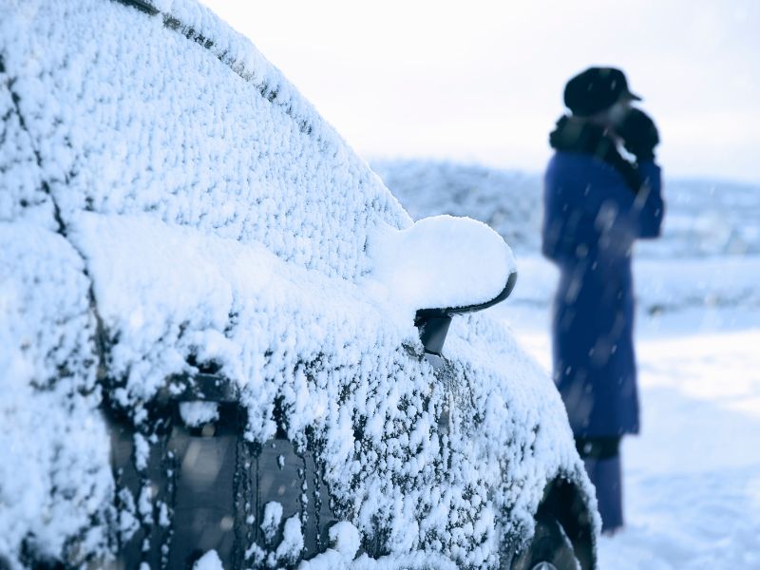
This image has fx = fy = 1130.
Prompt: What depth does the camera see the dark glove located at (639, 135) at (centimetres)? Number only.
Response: 378.1

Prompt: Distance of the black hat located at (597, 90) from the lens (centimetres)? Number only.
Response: 375.8

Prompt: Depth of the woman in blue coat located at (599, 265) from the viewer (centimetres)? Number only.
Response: 373.6

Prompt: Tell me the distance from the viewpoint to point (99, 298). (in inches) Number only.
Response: 78.4

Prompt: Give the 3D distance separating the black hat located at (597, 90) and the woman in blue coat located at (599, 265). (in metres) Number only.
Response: 0.583

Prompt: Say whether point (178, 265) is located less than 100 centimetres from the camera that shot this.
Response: no

